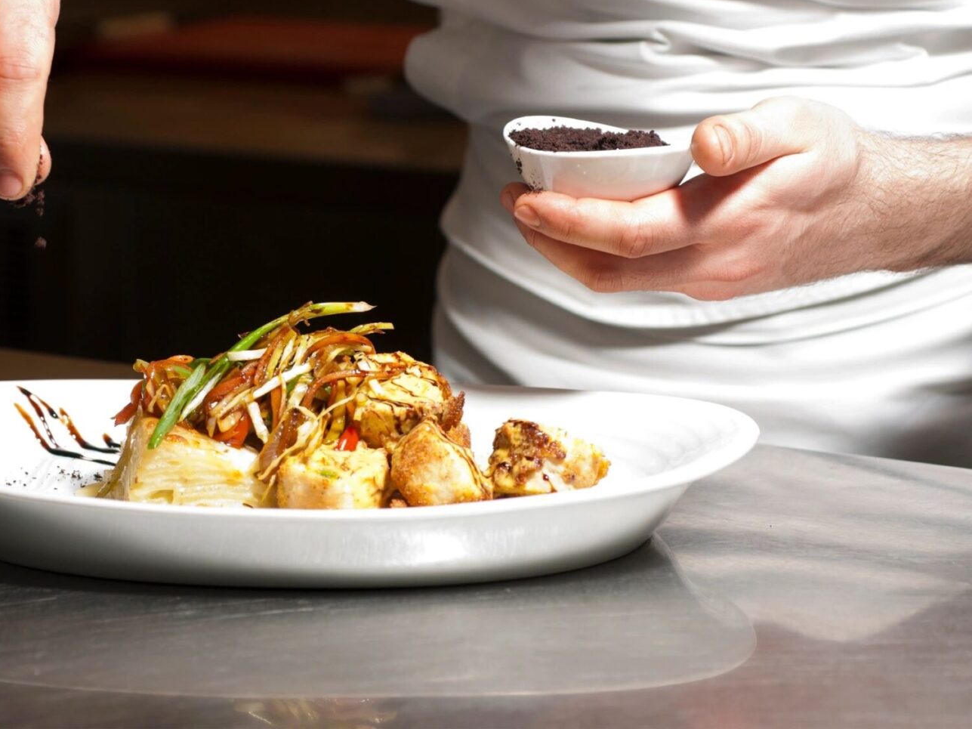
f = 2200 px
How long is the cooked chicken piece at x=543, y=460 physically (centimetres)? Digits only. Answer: 4.6
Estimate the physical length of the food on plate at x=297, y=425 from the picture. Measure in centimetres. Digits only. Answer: 19.7
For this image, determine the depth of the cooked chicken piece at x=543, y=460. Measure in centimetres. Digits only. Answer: 85.0
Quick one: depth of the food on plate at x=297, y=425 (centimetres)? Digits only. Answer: 90.0
